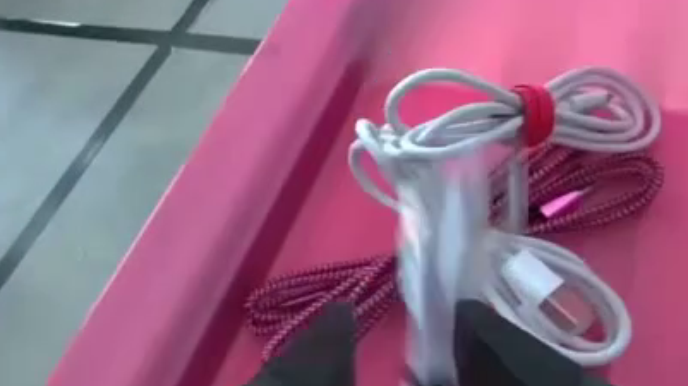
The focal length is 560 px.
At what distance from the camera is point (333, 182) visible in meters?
0.251

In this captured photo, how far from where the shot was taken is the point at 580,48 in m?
0.226

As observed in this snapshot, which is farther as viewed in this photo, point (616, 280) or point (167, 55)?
point (167, 55)

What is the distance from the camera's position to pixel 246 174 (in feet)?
0.737

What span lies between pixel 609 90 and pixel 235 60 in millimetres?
1640

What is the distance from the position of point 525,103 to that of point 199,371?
150 millimetres

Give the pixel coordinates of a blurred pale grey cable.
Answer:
[419, 289]

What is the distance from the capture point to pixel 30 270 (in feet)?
4.889

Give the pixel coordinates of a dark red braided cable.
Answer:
[328,289]

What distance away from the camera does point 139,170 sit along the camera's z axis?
5.216 ft

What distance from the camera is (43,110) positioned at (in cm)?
190.1

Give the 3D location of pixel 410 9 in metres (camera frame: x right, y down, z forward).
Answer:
(0.030, -0.080, 0.248)

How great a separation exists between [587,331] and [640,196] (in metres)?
0.061

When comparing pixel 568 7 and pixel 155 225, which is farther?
pixel 568 7

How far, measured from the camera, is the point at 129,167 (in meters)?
1.613

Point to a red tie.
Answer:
(536, 115)

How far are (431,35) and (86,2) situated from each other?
91.73 inches

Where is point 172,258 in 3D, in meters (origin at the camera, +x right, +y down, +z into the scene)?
(-0.059, 0.023, 0.194)

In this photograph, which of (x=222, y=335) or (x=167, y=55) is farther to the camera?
(x=167, y=55)

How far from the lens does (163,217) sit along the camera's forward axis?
19.0cm
